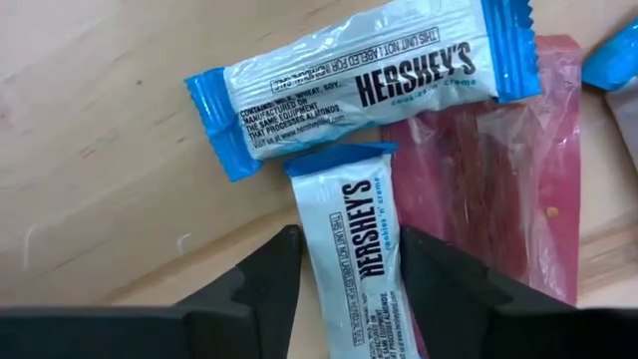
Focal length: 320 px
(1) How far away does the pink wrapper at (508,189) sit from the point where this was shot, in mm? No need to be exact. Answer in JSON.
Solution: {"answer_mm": 103}
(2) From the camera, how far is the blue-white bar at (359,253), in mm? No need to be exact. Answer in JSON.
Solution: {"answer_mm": 96}
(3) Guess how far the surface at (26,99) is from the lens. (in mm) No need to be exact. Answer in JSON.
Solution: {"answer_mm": 97}
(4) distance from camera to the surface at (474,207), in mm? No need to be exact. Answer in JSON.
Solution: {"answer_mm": 104}
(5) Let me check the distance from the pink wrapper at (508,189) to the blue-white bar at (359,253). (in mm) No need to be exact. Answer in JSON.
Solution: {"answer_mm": 53}
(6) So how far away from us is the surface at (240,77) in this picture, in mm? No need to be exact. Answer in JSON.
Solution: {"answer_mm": 84}
